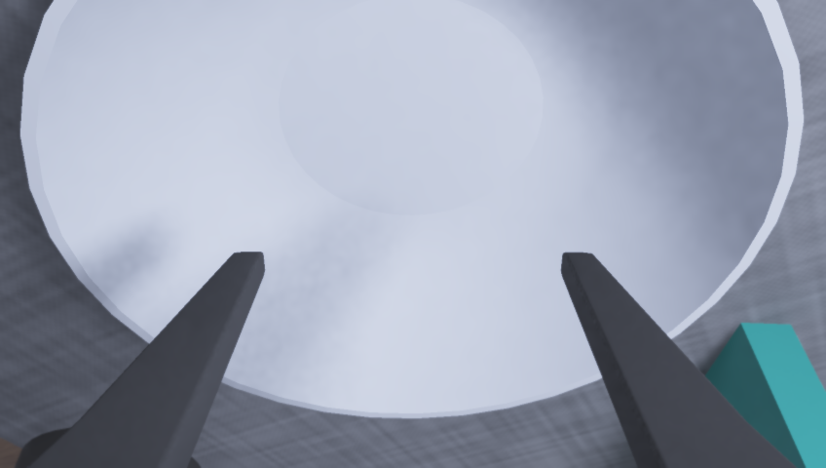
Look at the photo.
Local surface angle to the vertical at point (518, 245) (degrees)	53
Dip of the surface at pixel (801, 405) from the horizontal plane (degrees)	90
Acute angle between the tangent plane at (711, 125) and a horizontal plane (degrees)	57
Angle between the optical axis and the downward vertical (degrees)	45
